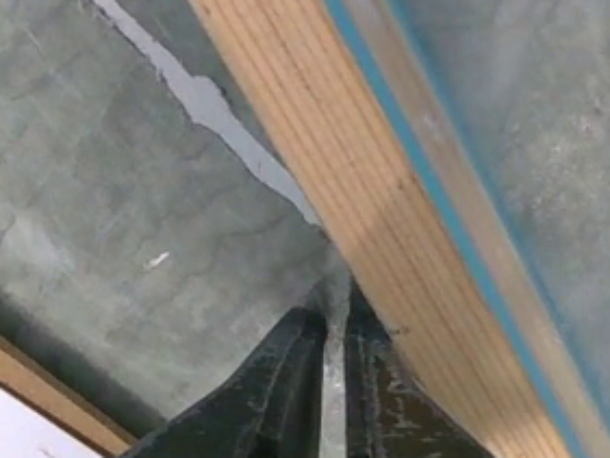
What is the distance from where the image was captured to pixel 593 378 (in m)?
0.15

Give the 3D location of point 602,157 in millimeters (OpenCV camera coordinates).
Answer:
(43, -10, 134)

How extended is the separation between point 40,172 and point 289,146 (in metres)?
0.04

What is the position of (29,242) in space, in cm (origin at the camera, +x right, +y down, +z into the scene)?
(-4.3, 0.2, 15.0)

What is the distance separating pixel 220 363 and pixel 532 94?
0.221 feet

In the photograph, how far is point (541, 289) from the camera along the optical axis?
14.5 centimetres

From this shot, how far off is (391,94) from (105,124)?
44 millimetres

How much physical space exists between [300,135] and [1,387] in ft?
0.23

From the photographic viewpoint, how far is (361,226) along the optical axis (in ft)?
0.40

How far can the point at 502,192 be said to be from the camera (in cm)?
13.8

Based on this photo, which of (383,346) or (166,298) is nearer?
(383,346)

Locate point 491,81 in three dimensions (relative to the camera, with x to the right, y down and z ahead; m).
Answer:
(0.026, -0.021, 0.130)

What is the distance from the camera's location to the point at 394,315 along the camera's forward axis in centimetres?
12.7

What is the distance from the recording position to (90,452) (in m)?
0.16

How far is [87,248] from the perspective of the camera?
0.15m

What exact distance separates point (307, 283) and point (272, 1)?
0.05m

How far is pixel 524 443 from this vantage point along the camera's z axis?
135 millimetres

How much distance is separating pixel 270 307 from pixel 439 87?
45mm

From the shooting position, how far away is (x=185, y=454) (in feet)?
0.29
